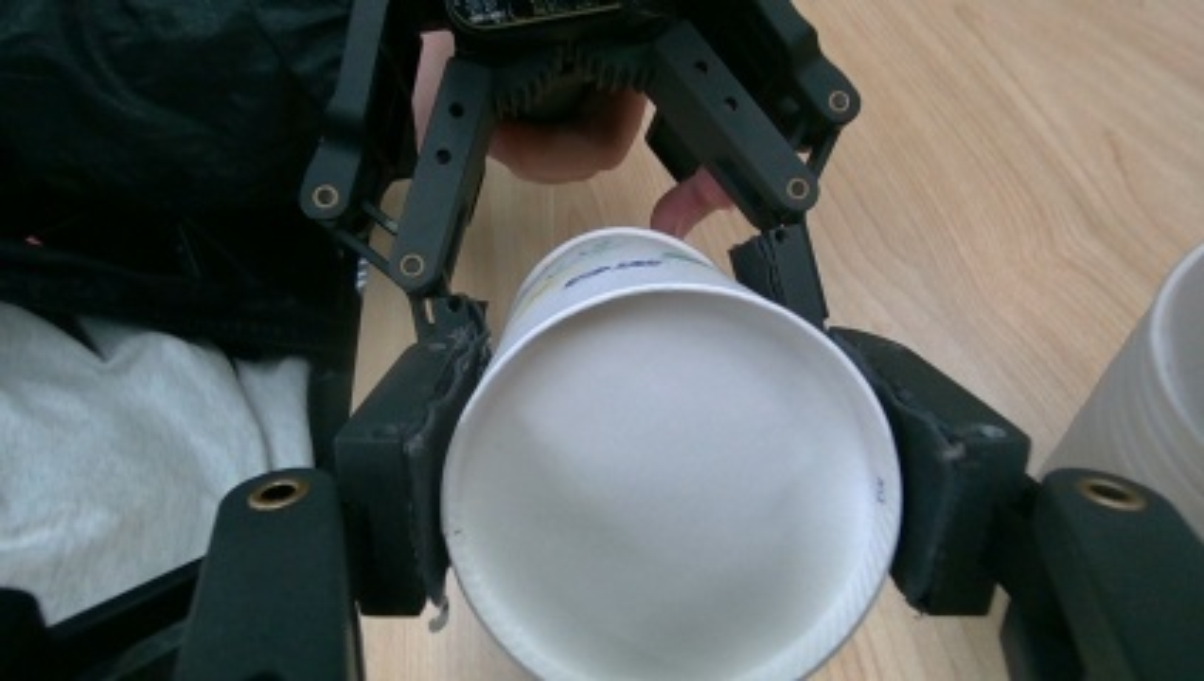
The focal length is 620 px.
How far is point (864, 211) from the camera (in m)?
0.267
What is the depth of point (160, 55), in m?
0.243
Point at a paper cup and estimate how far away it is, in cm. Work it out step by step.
Location: (671, 478)
Edge pixels: (450, 454), (893, 454)
Size in pixels = 893 − 450 = 443 px
Actual size ≈ 5.2 cm
Depth = focal length × actual size ÷ size in pixels = 620 × 5.2 ÷ 443 = 7.3 cm
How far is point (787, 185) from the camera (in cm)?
13.5
